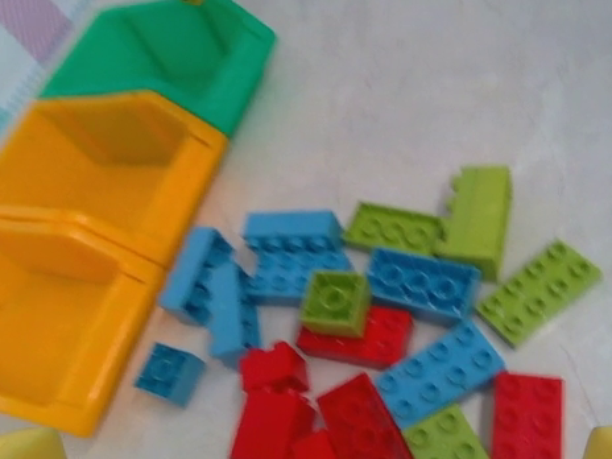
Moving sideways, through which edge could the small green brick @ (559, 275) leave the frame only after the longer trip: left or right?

left

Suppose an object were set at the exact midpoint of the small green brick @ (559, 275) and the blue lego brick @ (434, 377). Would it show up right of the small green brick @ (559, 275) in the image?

no

